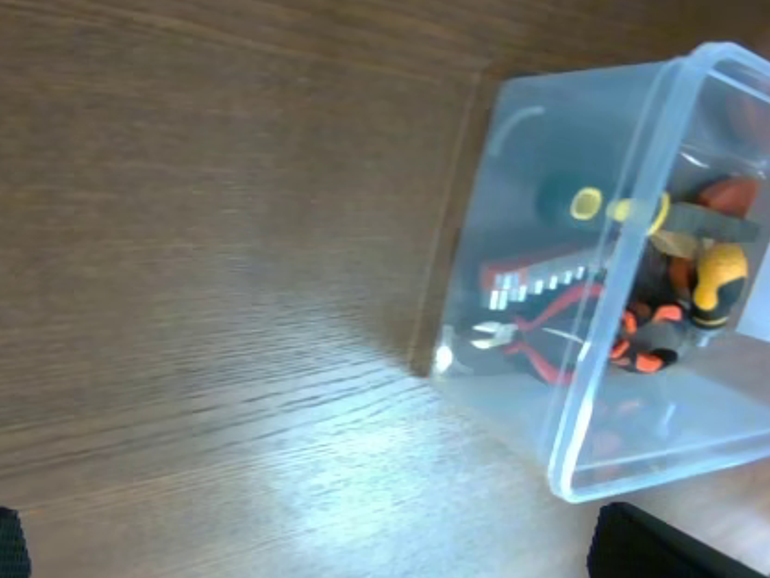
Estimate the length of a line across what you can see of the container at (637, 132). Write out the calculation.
True size ≈ 18.6 cm
Opposite edges: (622, 491), (736, 46)
Size in pixels = √((736 − 622)² + (491 − 46)²) = 459 px
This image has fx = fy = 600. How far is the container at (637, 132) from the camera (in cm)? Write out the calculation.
Distance from the camera = focal length × true size ÷ size in pixels = 600 × 18.6 ÷ 459 = 24.3 cm
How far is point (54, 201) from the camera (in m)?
0.207
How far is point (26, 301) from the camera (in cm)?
21.2
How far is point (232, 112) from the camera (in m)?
0.229
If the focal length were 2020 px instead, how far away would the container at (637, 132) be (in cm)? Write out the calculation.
Distance from the camera = focal length × true size ÷ size in pixels = 2020 × 18.6 ÷ 459 = 81.9 cm
